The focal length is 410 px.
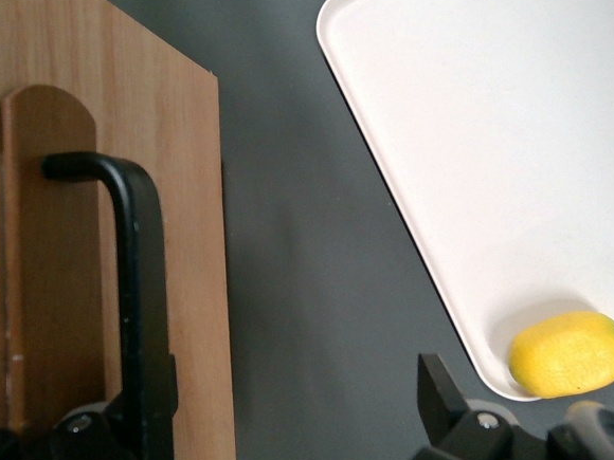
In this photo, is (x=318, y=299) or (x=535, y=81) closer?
(x=535, y=81)

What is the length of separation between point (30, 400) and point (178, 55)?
0.192 metres

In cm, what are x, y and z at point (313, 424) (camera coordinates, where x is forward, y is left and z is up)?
(39.0, -0.7, -18.5)

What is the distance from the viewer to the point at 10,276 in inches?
4.78

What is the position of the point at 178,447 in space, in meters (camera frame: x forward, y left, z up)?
(0.179, 0.056, -0.095)

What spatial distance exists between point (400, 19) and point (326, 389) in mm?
345

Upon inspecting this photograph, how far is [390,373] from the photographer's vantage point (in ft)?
1.201

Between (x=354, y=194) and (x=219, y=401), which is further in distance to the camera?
(x=354, y=194)

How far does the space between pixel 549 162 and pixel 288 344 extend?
0.281m

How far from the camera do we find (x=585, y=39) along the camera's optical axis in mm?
309

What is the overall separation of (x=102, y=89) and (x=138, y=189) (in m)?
0.085

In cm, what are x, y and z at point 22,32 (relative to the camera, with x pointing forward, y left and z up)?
(14.3, 9.9, 6.9)

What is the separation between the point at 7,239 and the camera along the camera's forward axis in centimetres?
12.3

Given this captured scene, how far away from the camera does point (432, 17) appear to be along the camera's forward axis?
34.5 cm

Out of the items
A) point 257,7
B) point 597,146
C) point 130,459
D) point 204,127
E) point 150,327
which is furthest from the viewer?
point 257,7

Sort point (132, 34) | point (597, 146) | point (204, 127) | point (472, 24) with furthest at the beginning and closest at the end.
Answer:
point (472, 24)
point (597, 146)
point (204, 127)
point (132, 34)

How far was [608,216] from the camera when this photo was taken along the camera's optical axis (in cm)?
30.8

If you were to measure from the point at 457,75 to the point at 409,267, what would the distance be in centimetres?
17.0

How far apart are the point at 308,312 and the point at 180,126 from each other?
222 millimetres

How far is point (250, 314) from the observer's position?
40.9cm

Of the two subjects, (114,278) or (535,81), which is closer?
(114,278)

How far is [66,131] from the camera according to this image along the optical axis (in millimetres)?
144

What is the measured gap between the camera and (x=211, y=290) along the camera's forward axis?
0.233m
